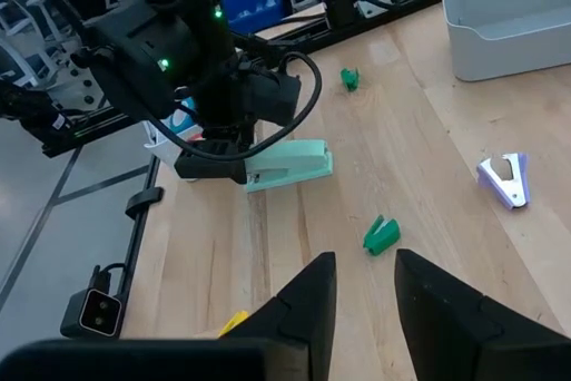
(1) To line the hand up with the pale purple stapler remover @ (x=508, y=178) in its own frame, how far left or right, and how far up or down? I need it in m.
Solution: Aligning the claw with the pale purple stapler remover @ (x=508, y=178) in the gripper's own frame takes 0.161 m to the right and 0.044 m down.
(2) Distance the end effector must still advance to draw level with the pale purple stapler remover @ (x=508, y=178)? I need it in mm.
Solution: The approach depth from the fingertips to the pale purple stapler remover @ (x=508, y=178) is about 236 mm.
